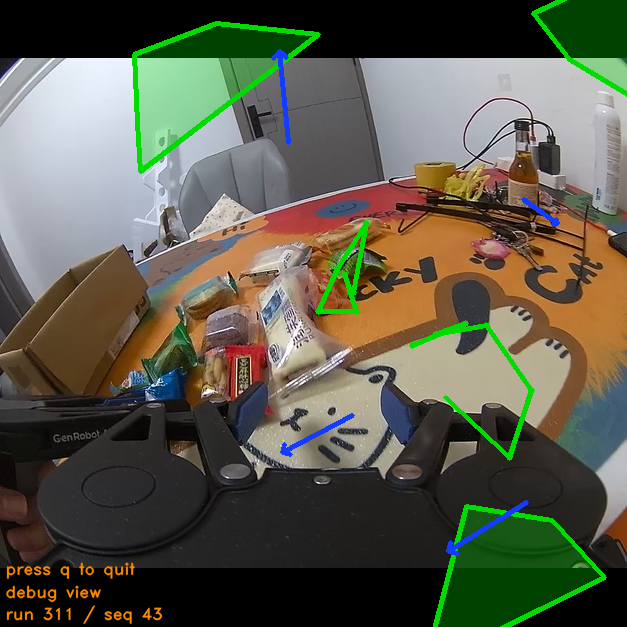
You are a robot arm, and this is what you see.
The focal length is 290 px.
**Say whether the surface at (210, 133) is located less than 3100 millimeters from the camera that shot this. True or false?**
true

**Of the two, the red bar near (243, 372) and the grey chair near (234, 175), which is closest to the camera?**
the red bar

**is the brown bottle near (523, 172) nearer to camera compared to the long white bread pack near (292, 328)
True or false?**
false

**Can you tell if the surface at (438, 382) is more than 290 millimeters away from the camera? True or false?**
false

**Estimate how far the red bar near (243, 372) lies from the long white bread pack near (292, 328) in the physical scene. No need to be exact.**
about 49 millimeters

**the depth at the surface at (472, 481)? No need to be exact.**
about 49 millimeters

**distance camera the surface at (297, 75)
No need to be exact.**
about 1445 millimeters

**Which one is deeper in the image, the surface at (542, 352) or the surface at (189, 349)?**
the surface at (189, 349)

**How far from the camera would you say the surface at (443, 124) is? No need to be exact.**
about 945 millimeters

